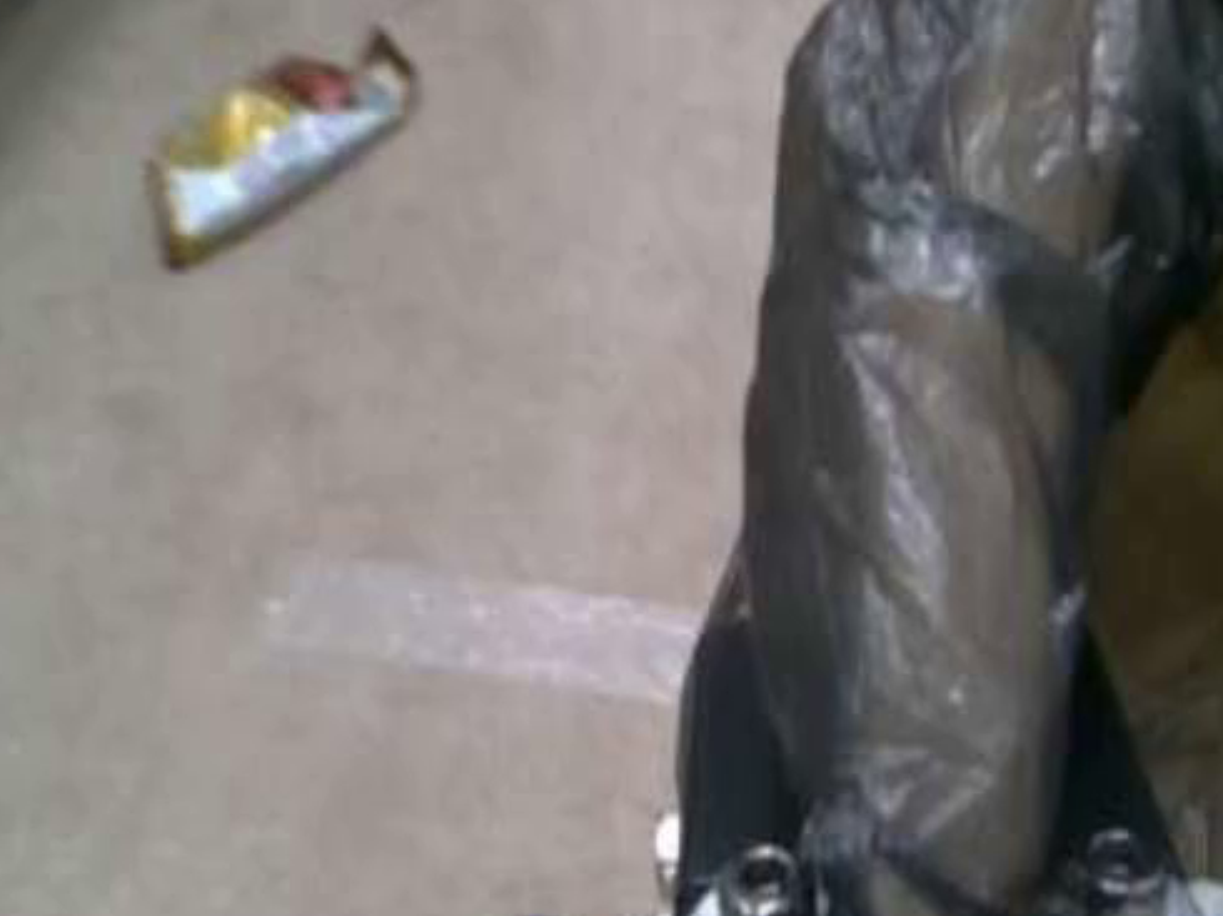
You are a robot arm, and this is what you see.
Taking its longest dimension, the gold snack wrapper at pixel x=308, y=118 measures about 18.0 cm.
